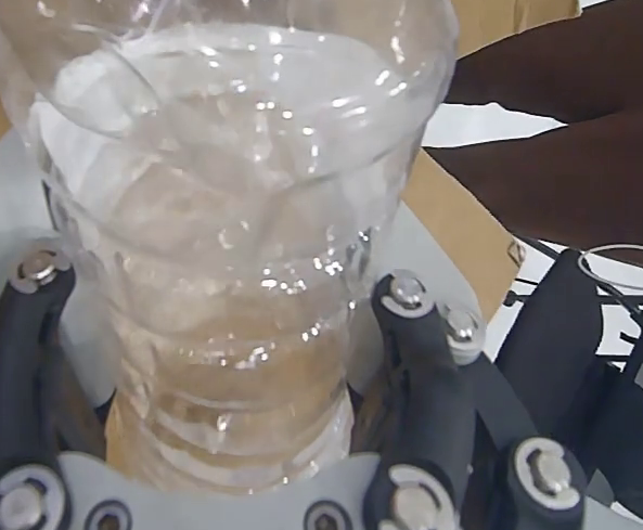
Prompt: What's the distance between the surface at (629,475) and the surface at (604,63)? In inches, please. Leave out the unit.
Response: 52.9

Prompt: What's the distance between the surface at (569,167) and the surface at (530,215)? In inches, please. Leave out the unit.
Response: 3.3

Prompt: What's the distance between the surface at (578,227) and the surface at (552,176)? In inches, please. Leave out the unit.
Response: 2.8

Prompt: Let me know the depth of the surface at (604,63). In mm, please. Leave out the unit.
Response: 717

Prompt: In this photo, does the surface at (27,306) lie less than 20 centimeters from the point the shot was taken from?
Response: Yes

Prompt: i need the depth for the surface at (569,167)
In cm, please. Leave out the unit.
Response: 71.9

